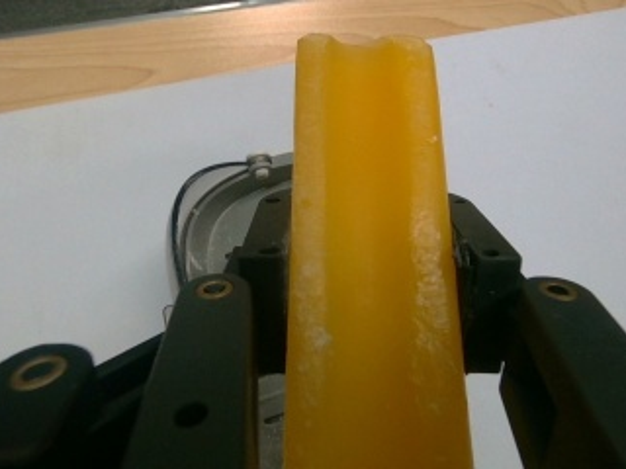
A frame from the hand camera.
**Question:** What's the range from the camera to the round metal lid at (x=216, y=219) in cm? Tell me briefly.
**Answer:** From the lens, the round metal lid at (x=216, y=219) is about 17.2 cm away.

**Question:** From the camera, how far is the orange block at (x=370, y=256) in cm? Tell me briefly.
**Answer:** From the viewpoint of this photo, the orange block at (x=370, y=256) is 8.0 cm away.

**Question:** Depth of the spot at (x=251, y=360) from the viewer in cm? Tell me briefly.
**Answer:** From where the picture was taken, the spot at (x=251, y=360) is about 6.2 cm away.

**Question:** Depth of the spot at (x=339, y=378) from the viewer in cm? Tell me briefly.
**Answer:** The spot at (x=339, y=378) is at a depth of 7.3 cm.

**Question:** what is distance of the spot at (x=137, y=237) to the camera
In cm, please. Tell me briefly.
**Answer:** From the lens, the spot at (x=137, y=237) is about 19.7 cm away.

